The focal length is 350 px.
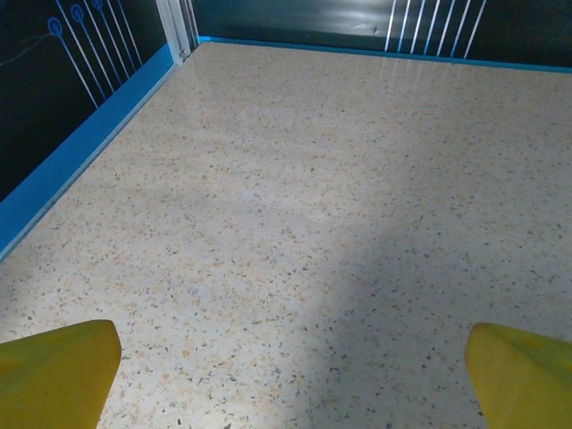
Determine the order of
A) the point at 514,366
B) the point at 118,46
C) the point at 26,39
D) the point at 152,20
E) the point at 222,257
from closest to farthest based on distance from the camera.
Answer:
the point at 514,366 < the point at 222,257 < the point at 26,39 < the point at 118,46 < the point at 152,20

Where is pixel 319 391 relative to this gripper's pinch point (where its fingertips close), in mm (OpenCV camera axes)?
(19, 73, 116)

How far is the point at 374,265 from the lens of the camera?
0.868 ft

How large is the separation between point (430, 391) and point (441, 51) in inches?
18.73

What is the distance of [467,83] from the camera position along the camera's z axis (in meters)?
0.43

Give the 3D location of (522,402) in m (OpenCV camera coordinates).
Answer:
(0.050, 0.040, 0.072)

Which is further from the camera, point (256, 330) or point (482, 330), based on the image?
point (256, 330)

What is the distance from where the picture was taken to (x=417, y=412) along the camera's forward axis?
200 mm

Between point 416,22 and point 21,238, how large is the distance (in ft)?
1.78

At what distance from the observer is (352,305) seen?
0.24 m

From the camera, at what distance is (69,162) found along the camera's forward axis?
0.39m

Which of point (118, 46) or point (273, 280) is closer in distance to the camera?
point (273, 280)

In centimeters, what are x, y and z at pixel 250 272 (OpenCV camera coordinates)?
(-2.7, 4.4, 26.5)

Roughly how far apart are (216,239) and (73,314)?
4.54 inches

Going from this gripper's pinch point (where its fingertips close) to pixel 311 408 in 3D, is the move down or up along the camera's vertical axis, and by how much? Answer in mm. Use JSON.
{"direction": "down", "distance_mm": 80}

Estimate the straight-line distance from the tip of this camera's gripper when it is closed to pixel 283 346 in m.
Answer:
0.14

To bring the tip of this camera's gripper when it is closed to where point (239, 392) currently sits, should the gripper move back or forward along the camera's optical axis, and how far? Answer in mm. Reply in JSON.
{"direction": "forward", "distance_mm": 117}

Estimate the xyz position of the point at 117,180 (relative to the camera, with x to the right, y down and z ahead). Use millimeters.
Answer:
(-165, -33, 339)

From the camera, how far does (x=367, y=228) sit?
0.947ft

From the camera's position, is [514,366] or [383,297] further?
[383,297]

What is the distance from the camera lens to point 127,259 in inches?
10.89

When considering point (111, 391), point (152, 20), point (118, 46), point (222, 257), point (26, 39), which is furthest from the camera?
point (152, 20)

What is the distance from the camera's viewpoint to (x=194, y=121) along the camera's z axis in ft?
1.31

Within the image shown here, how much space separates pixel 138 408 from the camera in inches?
8.13

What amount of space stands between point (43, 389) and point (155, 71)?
52.1 cm

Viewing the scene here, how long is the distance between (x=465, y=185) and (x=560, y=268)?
99 mm

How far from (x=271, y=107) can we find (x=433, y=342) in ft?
1.00
